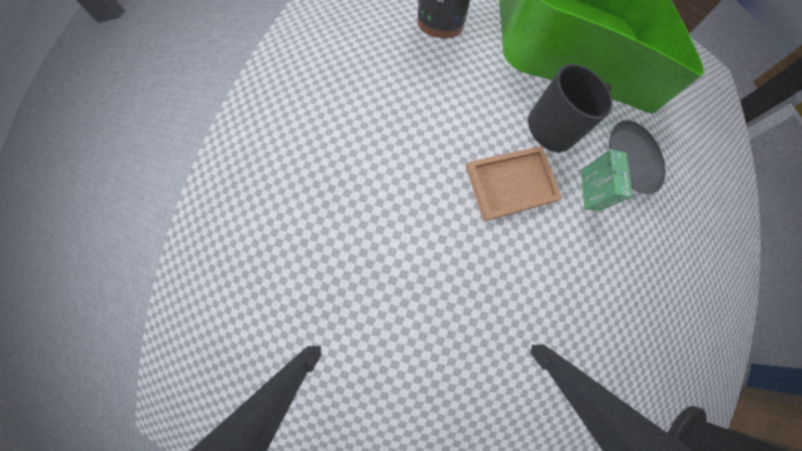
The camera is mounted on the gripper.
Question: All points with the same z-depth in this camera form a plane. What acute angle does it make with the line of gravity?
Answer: 79°.

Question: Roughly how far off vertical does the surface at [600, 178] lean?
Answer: 0°.

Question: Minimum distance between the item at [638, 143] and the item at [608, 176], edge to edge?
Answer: 2.3 cm.

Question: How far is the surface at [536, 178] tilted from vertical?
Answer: 90°.

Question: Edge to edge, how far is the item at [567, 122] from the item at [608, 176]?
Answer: 2.7 cm.

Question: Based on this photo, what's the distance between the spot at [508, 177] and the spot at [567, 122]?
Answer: 8.7 cm.

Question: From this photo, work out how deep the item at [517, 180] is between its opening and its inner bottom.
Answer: 0.8 cm.

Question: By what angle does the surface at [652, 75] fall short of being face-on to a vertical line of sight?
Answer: 90°.

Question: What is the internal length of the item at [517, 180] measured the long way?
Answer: 8.0 cm.

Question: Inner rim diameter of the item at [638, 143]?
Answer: 10.1 cm.

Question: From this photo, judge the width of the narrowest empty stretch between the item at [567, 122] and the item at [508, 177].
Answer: 0.9 cm.

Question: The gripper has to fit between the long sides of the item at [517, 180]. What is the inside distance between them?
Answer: 5.1 cm.

